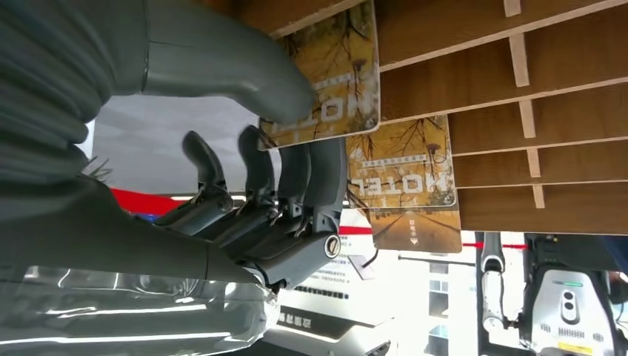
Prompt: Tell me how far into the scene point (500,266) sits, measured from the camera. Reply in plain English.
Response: From the lens, point (500,266) is about 5.0 ft away.

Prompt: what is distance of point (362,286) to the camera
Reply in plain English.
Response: The z-distance from the camera to point (362,286) is 14.9 ft.

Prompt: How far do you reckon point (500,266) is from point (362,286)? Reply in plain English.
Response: Point (362,286) lies at a distance from point (500,266) of about 10.6 ft.

